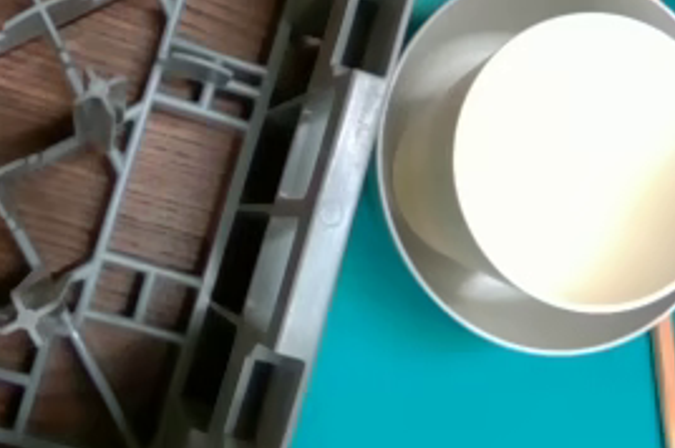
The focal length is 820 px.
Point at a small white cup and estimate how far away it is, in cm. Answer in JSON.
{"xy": [567, 159], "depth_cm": 20.8}
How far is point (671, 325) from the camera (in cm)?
30.2
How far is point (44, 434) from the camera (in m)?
0.26
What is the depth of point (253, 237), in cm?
25.7
